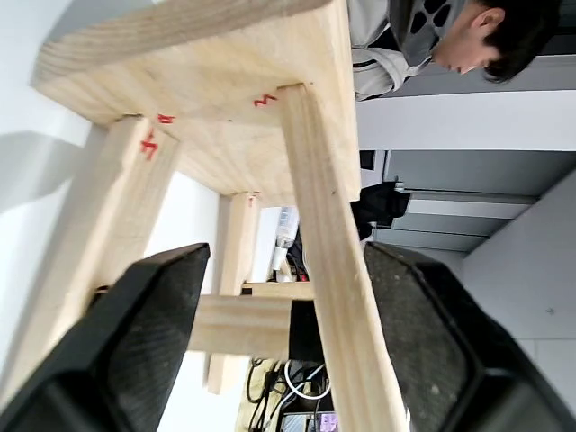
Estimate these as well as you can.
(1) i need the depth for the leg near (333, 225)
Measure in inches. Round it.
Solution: 4 inches
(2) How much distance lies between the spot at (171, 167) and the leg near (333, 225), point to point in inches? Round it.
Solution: 5 inches
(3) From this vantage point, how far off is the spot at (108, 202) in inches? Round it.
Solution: 5 inches
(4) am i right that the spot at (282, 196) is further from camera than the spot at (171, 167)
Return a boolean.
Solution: true
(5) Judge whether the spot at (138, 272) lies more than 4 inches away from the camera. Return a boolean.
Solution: false
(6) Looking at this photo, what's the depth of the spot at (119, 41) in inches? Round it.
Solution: 4 inches
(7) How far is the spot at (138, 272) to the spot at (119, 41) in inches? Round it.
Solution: 4 inches
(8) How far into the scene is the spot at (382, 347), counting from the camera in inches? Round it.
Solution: 4 inches
